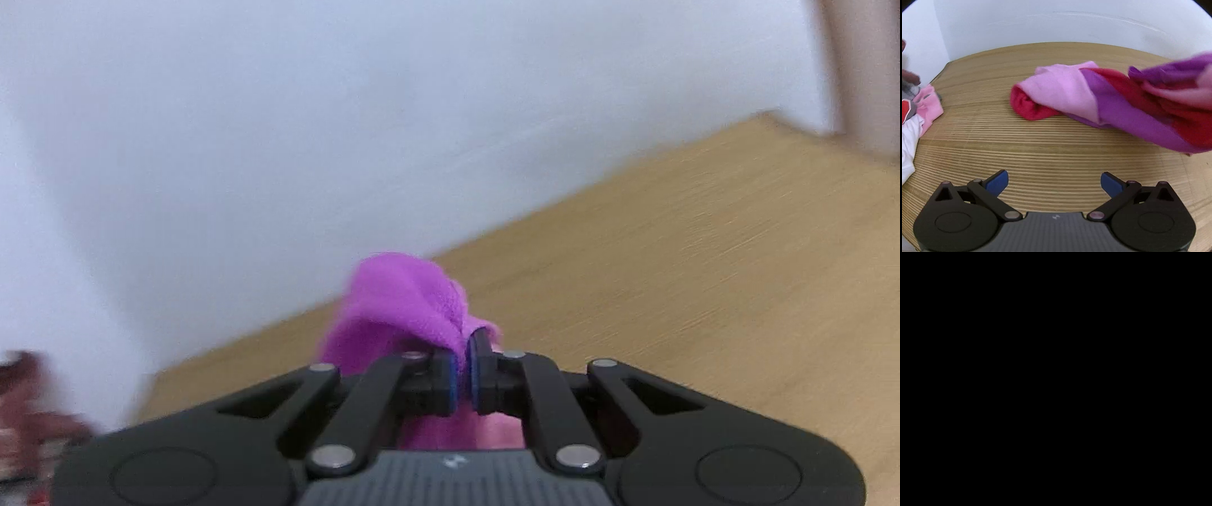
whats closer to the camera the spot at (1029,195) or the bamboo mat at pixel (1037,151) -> the spot at (1029,195)
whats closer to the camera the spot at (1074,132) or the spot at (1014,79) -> the spot at (1074,132)
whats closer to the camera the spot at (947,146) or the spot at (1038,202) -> the spot at (1038,202)
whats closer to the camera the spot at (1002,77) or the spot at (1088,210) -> the spot at (1088,210)
